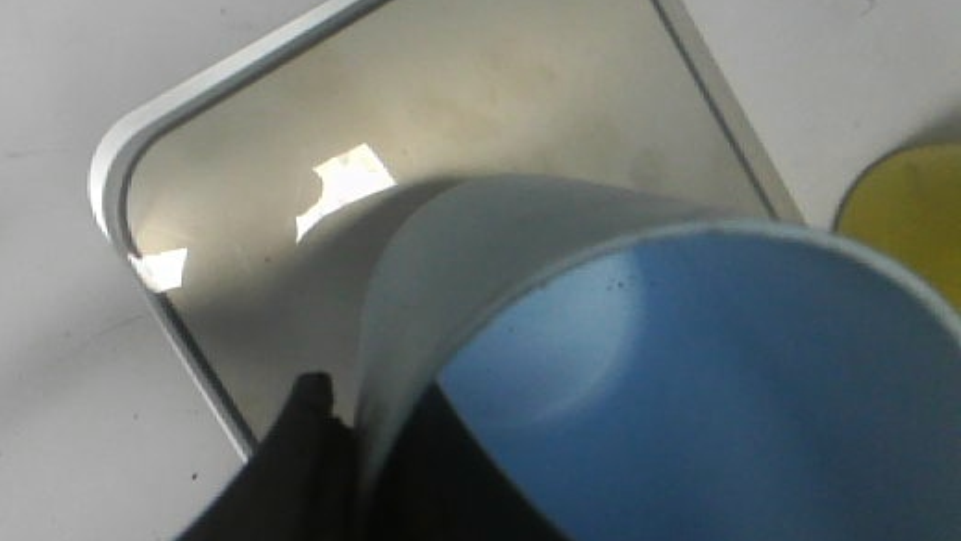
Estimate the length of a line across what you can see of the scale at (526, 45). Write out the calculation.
True span: about 14.1 cm
Opposite edges: (167, 330), (697, 34)
Span in the image = sqrt((697 - 167)^2 + (330 - 34)^2) = 607 px
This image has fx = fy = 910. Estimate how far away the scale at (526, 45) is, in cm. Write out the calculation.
Depth = focal length * true span / span in the image = 910 * 14.1 / 607 = 21.1 cm
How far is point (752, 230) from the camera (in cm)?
15.3
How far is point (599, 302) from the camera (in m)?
0.19
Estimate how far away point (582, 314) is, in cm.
18.7
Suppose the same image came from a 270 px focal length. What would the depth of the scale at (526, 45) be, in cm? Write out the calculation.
Depth = focal length * true span / span in the image = 270 * 14.1 / 607 = 6.3 cm
